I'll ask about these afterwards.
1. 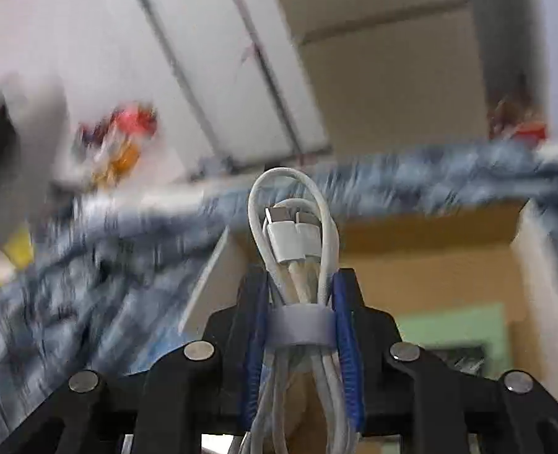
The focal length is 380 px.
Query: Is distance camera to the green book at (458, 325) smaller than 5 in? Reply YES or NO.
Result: NO
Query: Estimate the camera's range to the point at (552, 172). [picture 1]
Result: Relative to the camera, the point at (552, 172) sits at a depth of 9.6 in.
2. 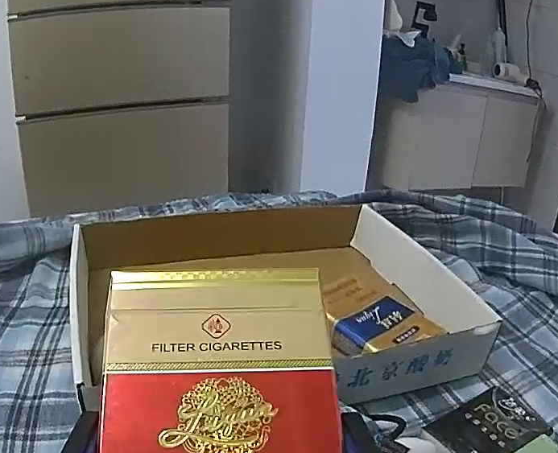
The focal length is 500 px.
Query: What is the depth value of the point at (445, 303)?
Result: Measured from the camera, the point at (445, 303) is 12.9 in away.
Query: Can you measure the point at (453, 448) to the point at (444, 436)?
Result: The straight-line distance between the point at (453, 448) and the point at (444, 436) is 0.4 in.
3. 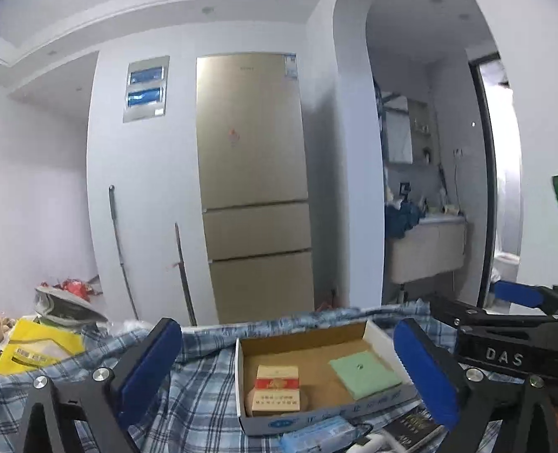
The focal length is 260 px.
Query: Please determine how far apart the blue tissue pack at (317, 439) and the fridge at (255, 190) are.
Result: Going straight from the blue tissue pack at (317, 439) to the fridge at (255, 190) covers 43.7 in.
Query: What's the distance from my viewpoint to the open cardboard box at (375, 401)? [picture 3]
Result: The camera sees the open cardboard box at (375, 401) at a depth of 9.6 in.
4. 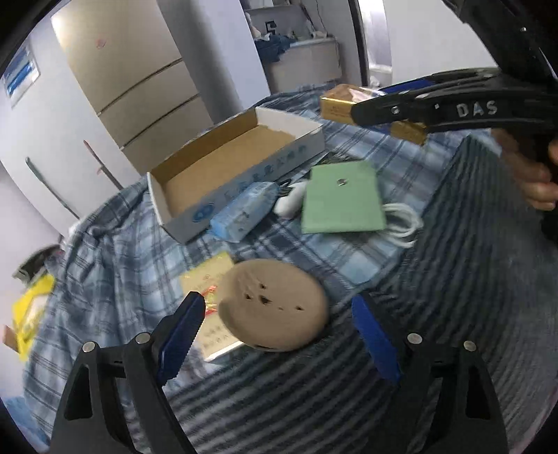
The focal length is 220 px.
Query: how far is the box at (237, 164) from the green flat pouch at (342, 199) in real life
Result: distance from the green flat pouch at (342, 199) to the box at (237, 164) is roughly 7.7 in
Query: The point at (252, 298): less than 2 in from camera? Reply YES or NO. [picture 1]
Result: NO
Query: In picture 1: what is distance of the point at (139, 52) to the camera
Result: Measured from the camera, the point at (139, 52) is 63.9 in away.
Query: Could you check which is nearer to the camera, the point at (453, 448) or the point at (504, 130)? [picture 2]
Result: Comparing the point at (453, 448) and the point at (504, 130), the smaller distance from the camera belongs to the point at (453, 448).
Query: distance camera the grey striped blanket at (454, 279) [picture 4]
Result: The grey striped blanket at (454, 279) is at a depth of 4.1 in.
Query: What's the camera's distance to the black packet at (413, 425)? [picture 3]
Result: The camera sees the black packet at (413, 425) at a depth of 7.6 in.
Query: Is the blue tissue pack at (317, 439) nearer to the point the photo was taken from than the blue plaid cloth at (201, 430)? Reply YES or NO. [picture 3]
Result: YES
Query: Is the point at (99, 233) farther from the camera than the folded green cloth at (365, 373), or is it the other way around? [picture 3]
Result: For the point at (99, 233) versus the folded green cloth at (365, 373), the deeper object is the point at (99, 233).
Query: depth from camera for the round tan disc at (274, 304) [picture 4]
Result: The depth of the round tan disc at (274, 304) is 5.6 in.
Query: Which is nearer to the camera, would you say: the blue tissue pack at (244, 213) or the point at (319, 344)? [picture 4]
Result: In the comparison between the blue tissue pack at (244, 213) and the point at (319, 344), the closer to the camera is the point at (319, 344).
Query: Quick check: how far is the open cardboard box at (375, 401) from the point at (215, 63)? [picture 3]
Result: A string stretched from the open cardboard box at (375, 401) to the point at (215, 63) would measure 56.3 in.
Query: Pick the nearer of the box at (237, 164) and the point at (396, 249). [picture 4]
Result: Between the box at (237, 164) and the point at (396, 249), the one more in the foreground is the point at (396, 249).
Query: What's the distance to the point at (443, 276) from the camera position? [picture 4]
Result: Along the camera's viewing axis, the point at (443, 276) is 4.4 in out.
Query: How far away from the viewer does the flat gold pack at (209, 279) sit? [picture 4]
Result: The z-distance from the camera to the flat gold pack at (209, 279) is 7.1 in.
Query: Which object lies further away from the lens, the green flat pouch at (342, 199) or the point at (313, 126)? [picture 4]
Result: Checking the green flat pouch at (342, 199) against the point at (313, 126), the farther from the camera turns out to be the point at (313, 126).
